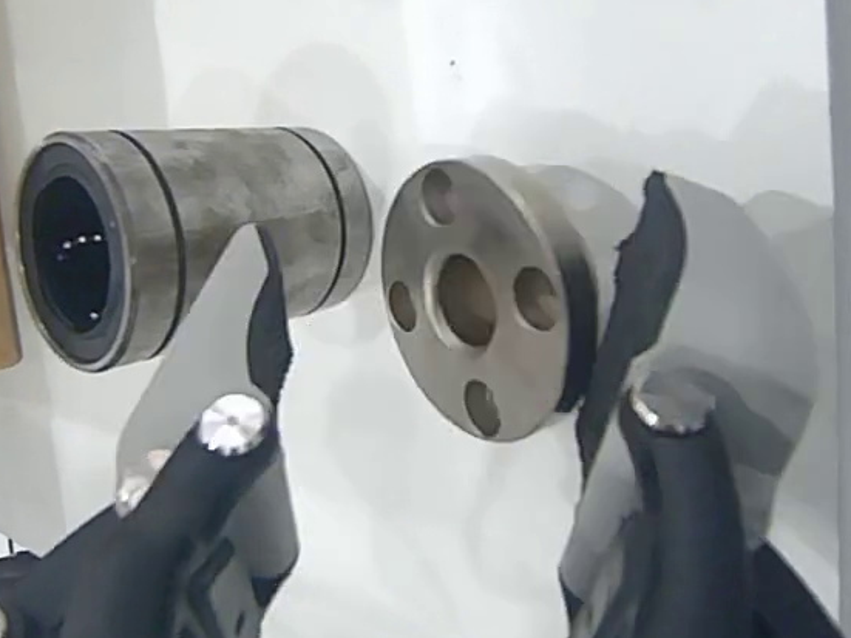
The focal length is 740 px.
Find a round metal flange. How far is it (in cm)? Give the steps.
Pixel: (488, 278)
Endpoints: (467, 159), (516, 439)
Size in the image = sqrt((516 - 467)**2 + (439 - 159)**2) = 284 px
Actual size ~ 5.2 cm
Distance = focal length * actual size / size in the image = 740 * 5.2 / 284 = 13.5 cm
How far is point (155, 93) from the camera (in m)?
0.25
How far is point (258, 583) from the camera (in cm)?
8.8
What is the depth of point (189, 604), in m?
0.07
